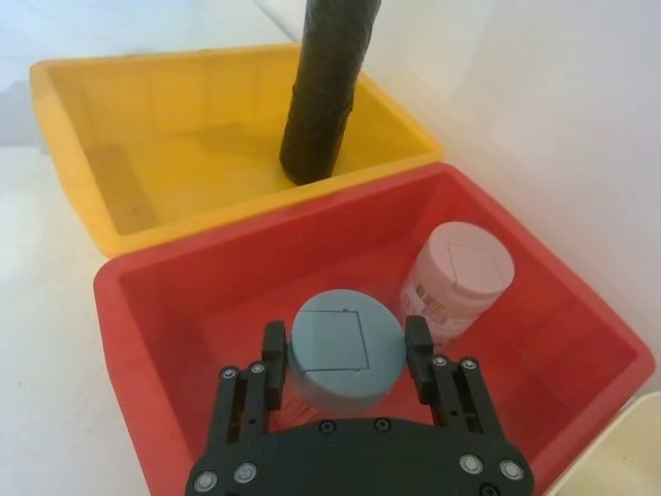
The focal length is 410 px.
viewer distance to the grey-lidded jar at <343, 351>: 17.0 centimeters
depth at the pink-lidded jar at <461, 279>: 20.7 centimeters
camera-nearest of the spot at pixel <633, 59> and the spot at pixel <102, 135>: the spot at pixel <633, 59>
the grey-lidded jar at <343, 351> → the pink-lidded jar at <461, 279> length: 7.6 centimeters
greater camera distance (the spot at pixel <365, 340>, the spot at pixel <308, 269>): the spot at pixel <308, 269>
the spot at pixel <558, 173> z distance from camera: 29.6 centimeters
